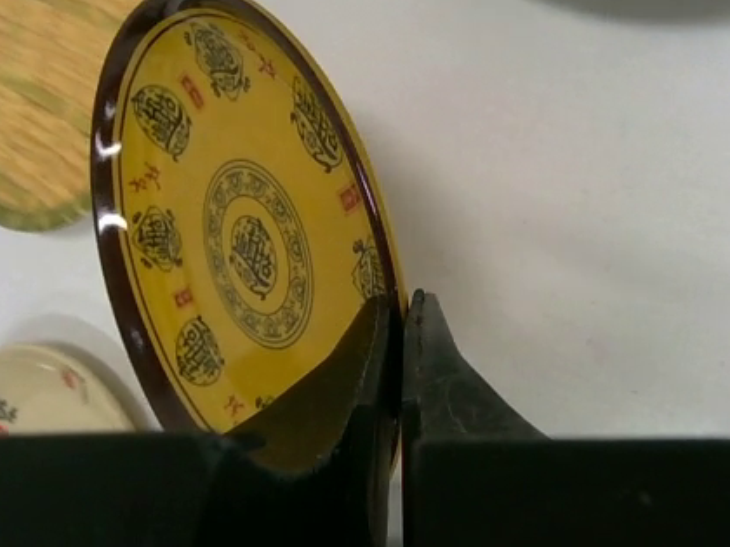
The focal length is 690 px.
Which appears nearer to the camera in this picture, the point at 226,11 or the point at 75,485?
the point at 75,485

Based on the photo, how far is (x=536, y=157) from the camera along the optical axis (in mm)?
219

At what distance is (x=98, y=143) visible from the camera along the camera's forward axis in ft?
0.662

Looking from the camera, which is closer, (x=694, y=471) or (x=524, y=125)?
(x=694, y=471)

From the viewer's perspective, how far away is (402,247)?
249mm

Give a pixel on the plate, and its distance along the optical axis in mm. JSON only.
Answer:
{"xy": [226, 219], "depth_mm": 204}

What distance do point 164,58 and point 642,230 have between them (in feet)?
0.487

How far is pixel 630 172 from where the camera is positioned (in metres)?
0.203

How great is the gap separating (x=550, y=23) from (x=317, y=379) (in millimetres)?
161

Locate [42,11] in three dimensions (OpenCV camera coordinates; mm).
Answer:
(-150, -123, 325)

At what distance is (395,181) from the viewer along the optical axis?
0.247 m

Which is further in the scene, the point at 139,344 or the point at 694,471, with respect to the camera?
the point at 139,344

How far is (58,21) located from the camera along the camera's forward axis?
320mm

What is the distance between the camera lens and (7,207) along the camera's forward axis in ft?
1.097

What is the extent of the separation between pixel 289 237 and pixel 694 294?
12.0 cm

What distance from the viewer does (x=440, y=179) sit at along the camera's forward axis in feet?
0.780

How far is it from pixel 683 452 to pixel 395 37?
0.746 ft

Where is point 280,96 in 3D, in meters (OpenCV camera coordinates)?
(-0.022, -0.046, 0.178)
